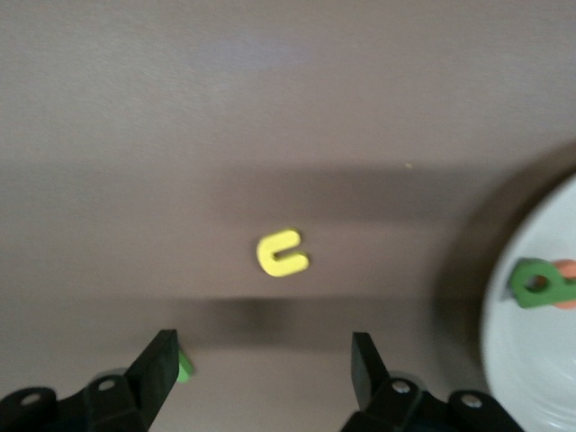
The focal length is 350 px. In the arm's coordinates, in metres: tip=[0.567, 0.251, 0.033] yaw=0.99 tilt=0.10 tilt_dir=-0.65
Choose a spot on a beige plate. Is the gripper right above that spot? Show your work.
Beige plate: at (517, 368)
Spot straight below the gripper: (271, 308)
Gap right in the image ≈ 0.144 m
Gap up in the image ≈ -0.037 m
Image right, in the arm's axes = (cos(yaw), sin(yaw)) = (cos(0.99), sin(0.99)) = (0.549, 0.836)
Image up, in the arm's axes = (-sin(yaw), cos(yaw)) = (-0.836, 0.549)
Move = gap right × image right + gap up × image up = 0.144 × (0.549, 0.836) + (-0.037) × (-0.836, 0.549) = (0.110, 0.100) m
Goal = tip + move = (0.567, 0.251) + (0.110, 0.100) = (0.677, 0.351) m
Distance to move = √(0.110² + 0.100²) = 0.149 m
Lined up (within 0.02 m)? 0.149 ≥ 0.02, so no
